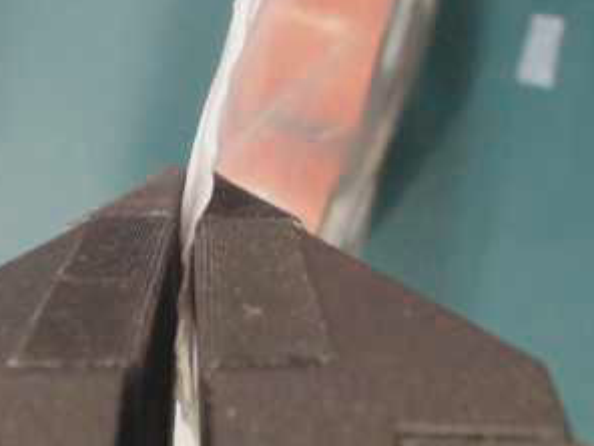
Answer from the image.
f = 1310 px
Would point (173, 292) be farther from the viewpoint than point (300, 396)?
Yes
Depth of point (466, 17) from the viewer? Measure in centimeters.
34.8 centimeters
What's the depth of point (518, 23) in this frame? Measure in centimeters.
34.9 centimeters
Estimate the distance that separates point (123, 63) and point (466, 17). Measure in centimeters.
9.3 centimeters
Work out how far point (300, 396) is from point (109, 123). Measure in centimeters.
27.3 centimeters
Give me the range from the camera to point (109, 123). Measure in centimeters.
35.3 centimeters
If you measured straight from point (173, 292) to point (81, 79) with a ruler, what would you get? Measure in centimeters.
23.2 centimeters
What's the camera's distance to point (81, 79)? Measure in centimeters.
35.1 centimeters
